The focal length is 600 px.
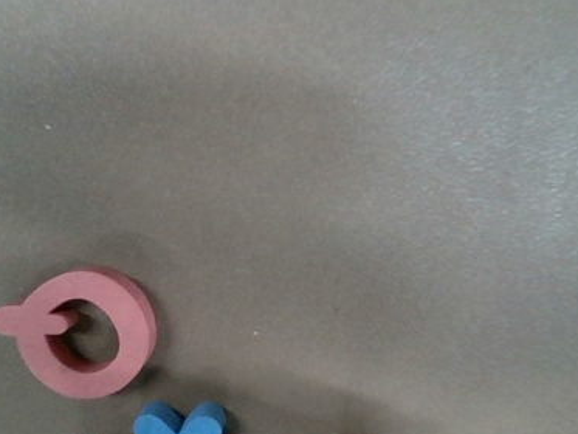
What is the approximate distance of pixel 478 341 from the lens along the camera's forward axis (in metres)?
0.149

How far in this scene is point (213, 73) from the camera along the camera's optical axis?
0.141 m

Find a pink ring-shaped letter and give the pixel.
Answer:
(84,334)

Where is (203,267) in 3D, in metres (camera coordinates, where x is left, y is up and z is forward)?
(0.021, -0.013, 0.147)

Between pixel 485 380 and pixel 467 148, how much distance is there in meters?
0.058

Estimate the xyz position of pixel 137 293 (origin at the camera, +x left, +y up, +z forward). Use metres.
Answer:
(0.037, -0.019, 0.145)

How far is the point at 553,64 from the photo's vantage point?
14.0 cm

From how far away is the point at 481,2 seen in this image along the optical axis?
0.455 feet

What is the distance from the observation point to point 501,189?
0.144 metres

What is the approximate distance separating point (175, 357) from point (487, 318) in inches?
3.07

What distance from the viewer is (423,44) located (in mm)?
140

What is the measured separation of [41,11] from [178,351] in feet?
0.288

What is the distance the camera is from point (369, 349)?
14.9 centimetres

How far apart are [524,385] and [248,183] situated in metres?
0.085

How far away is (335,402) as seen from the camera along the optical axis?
0.497 feet
